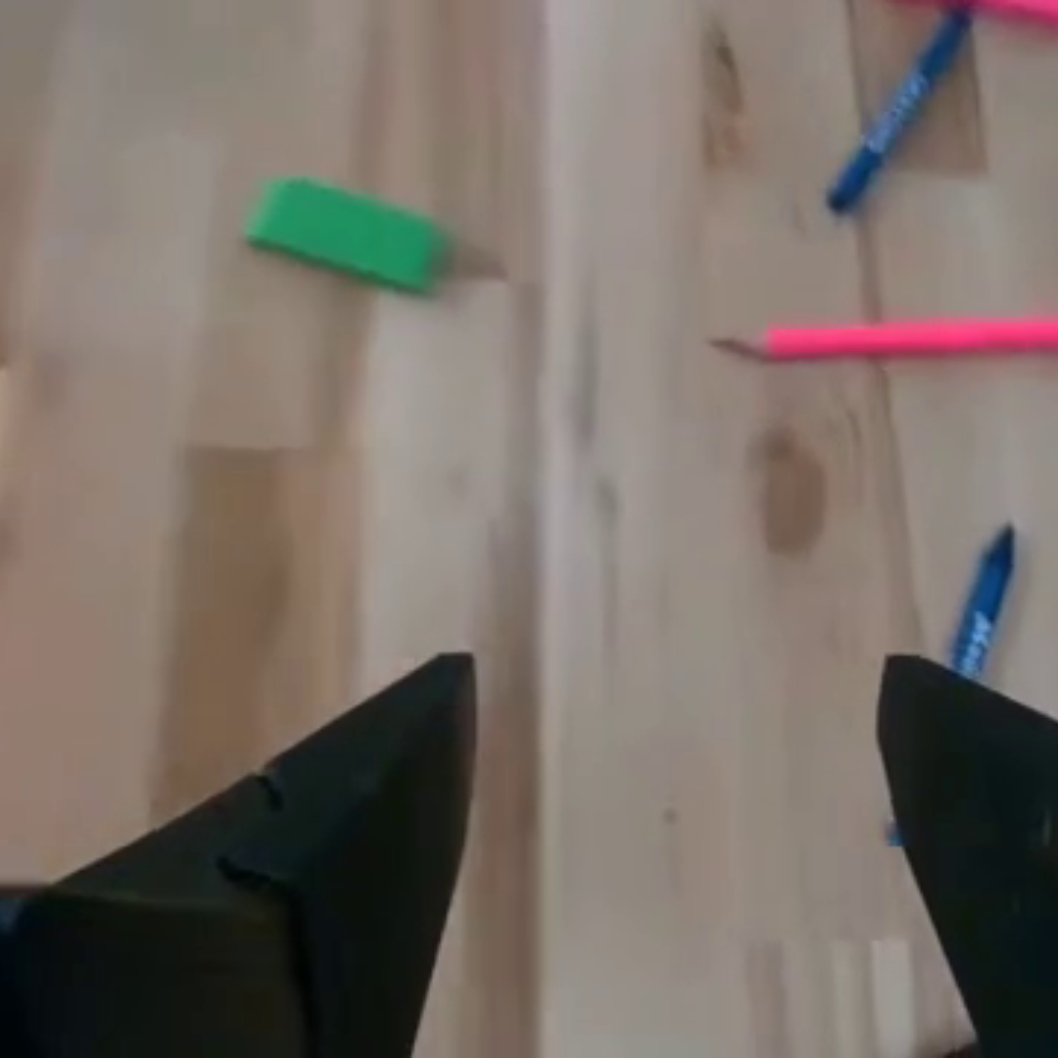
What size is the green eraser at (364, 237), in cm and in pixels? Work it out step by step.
Real size ~ 5.1 cm
Edge pixels: (258, 204), (441, 261)
Size in the image = sqrt((441 - 258)**2 + (261 - 204)**2) = 192 px
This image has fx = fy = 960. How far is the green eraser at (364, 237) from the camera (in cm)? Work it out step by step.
Depth = focal length * real size / size in the image = 960 * 5.1 / 192 = 25.5 cm
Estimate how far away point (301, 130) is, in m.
0.26
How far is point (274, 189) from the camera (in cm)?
25.3
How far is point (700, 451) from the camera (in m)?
0.25
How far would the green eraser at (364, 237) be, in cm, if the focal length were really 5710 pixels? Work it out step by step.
Depth = focal length * real size / size in the image = 5710 * 5.1 / 192 = 151.7 cm
